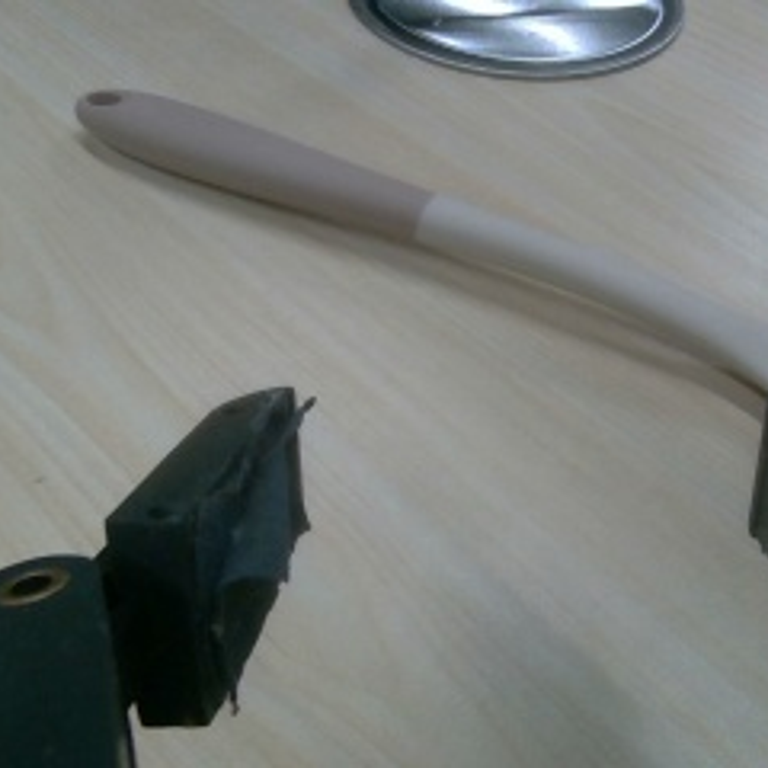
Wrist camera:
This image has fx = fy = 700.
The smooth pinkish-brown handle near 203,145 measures 0.02 m across.
